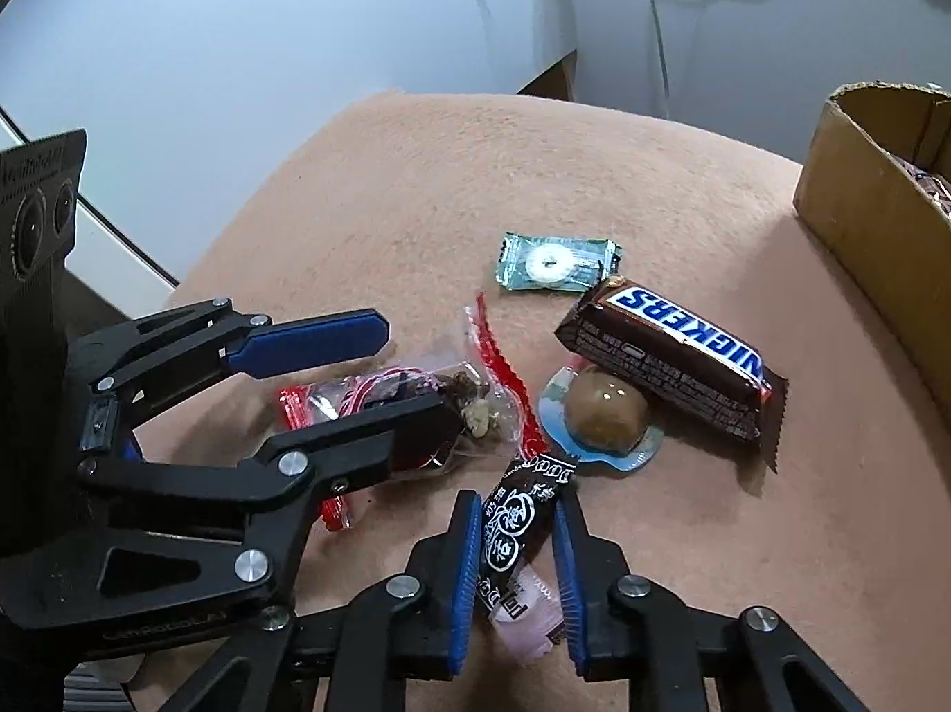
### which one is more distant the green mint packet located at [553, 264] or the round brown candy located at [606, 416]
the green mint packet

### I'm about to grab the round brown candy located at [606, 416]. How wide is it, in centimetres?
2.6 cm

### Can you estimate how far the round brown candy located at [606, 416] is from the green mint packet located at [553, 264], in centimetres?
6.6 cm

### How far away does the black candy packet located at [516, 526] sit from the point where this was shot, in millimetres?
112 mm

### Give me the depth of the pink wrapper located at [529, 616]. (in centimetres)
10.8 cm

